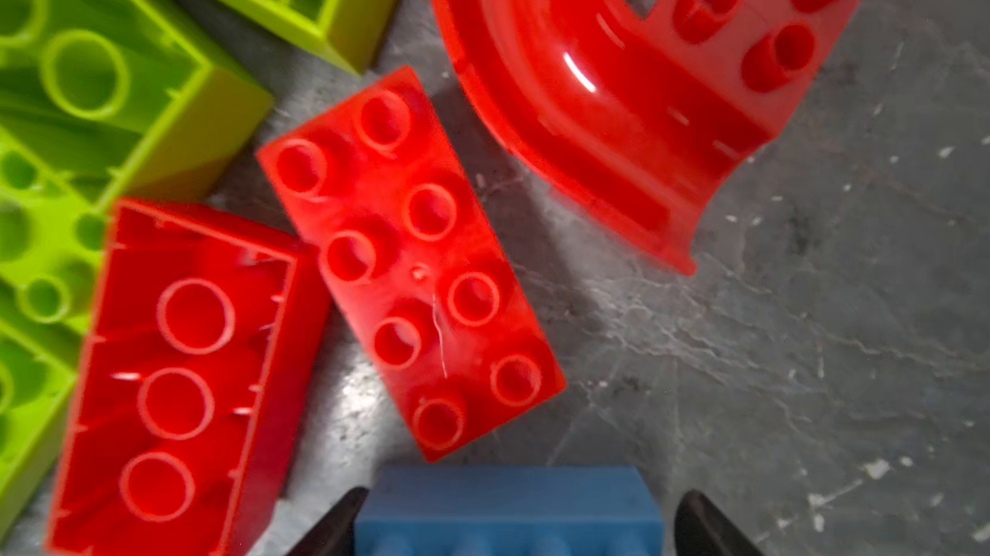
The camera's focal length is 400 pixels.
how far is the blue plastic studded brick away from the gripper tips 1.7 cm
